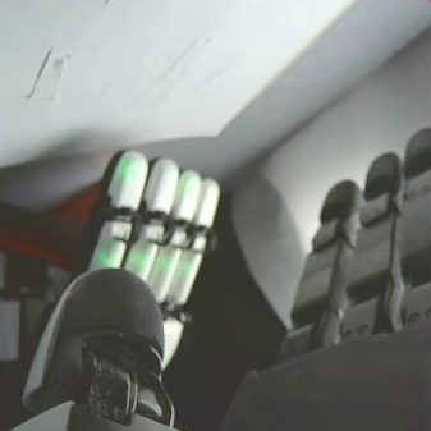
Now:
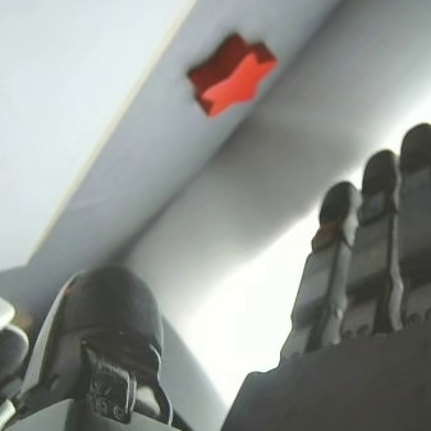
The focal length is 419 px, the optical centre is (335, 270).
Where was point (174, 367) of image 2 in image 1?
[291, 276]
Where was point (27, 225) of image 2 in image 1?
[239, 90]
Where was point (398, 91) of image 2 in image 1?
out of view
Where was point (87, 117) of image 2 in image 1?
out of view
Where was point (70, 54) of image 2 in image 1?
out of view
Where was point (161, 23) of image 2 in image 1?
out of view
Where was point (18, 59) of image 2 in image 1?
out of view
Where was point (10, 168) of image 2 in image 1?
[276, 10]
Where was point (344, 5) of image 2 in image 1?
out of view
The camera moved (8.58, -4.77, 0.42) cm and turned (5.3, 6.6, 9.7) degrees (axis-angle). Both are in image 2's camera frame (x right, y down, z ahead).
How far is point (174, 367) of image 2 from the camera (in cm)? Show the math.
In image 1: (291, 276)
Lens distortion: small
Without the rotation = (291, 276) rotated by (-5.3, -6.6, -9.7) degrees = (246, 327)
Shift in x = 246 - 174 = 72 px
Pixels from centre = 246 - 335 = -89 px
Depth = (focal length * move right - pixels from centre * move ahead) / shift = (419 * 8.58 - (-89) * 0.42) / 72 = (3595.02 - (-37.38)) / 72 = 3632.4 / 72 = 50.5 cm
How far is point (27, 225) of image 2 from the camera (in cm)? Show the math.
In image 1: (239, 90)
Lens distortion: small
Without the rotation = (239, 90) rotated by (-5.3, -6.6, -9.7) degrees = (165, 151)
Shift in x = 165 - 27 = 138 px
Pixels from centre = 165 - 335 = -170 px
Depth = (focal length * move right - pixels from centre * move ahead) / shift = (419 * 8.58 - (-170) * 0.42) / 138 = (3595.02 - (-71.4)) / 138 = 3666.42 / 138 = 26.6 cm
